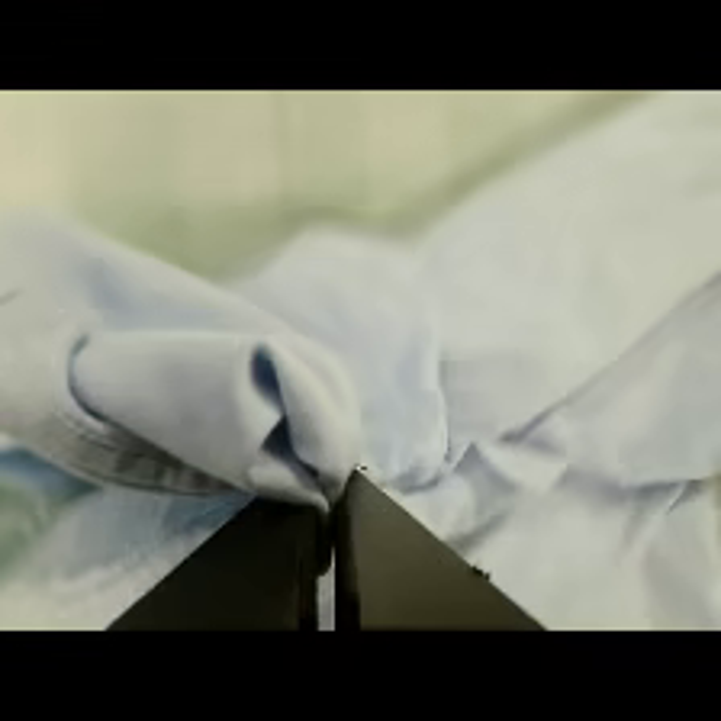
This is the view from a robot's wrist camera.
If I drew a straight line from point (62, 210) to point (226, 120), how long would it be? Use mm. Estimated: 66 mm.
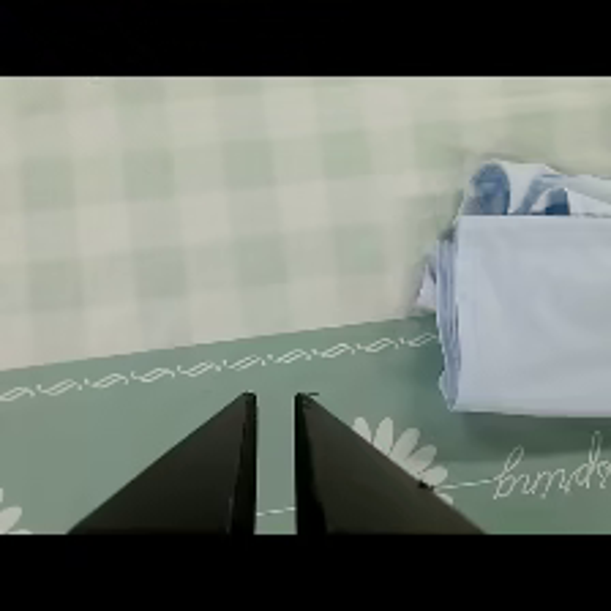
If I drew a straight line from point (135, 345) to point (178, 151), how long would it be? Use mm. Estimated: 156 mm.
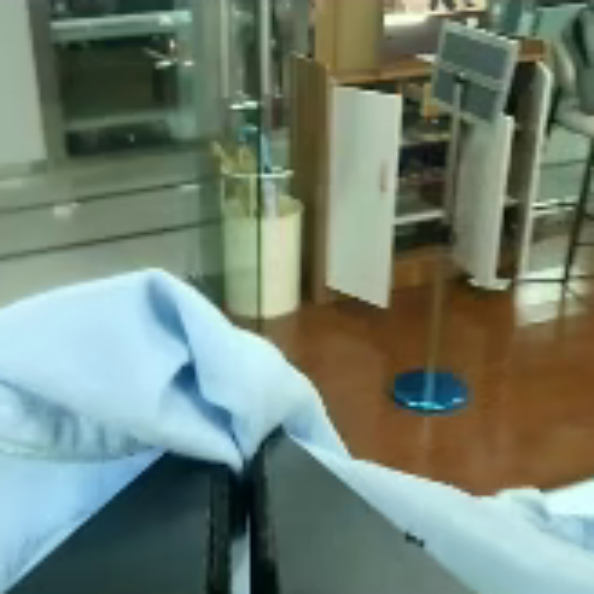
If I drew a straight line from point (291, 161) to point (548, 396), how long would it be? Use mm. Estimated: 1108 mm.
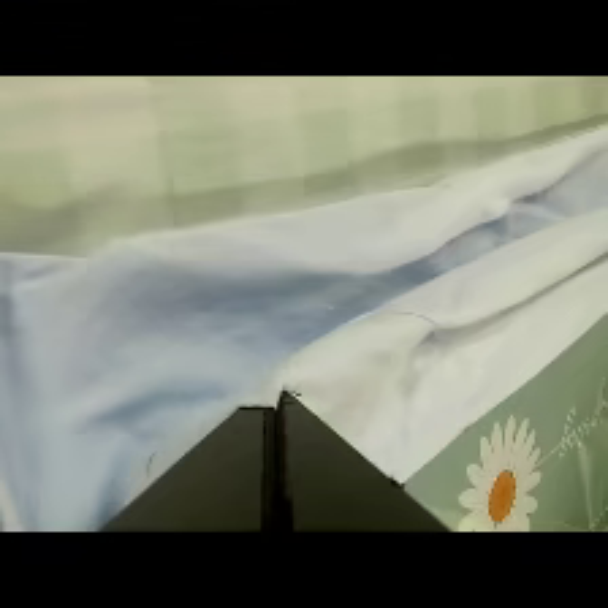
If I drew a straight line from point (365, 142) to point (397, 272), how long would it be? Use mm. Estimated: 78 mm.
